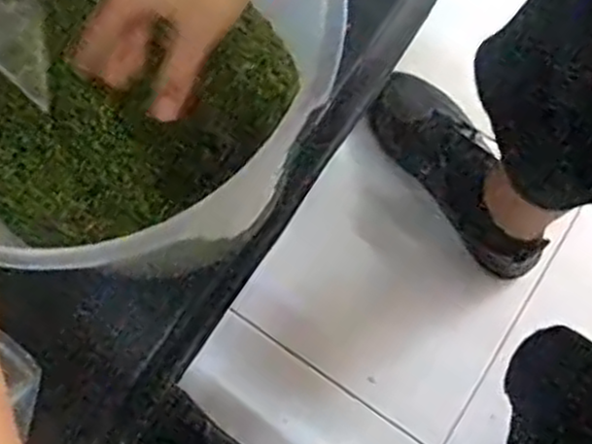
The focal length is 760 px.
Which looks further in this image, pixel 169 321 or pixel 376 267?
pixel 376 267

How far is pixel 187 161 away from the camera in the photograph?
0.554 metres

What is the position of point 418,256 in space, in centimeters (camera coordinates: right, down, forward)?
(12.6, 3.5, 79.9)

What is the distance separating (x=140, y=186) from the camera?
56.2 cm

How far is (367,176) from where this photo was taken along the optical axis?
0.807m

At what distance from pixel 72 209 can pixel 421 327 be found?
38.8cm

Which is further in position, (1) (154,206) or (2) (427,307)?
(2) (427,307)

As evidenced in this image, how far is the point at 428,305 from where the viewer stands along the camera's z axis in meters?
0.789

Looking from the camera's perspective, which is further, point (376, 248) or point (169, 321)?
point (376, 248)

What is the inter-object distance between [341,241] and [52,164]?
1.072 ft

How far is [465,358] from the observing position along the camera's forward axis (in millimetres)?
775

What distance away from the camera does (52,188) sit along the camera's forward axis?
565 mm

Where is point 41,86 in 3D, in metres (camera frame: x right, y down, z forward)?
(-0.120, -0.064, 0.349)

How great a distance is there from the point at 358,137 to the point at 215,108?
0.278 m

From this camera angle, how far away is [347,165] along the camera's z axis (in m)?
0.804

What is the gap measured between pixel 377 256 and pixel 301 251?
7.9cm

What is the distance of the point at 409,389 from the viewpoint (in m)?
0.766

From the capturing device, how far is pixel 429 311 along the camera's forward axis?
31.02 inches

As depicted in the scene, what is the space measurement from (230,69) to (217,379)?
1.074ft

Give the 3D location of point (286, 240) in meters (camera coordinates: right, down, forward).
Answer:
(-0.011, 0.018, 0.790)

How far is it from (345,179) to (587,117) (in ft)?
1.386
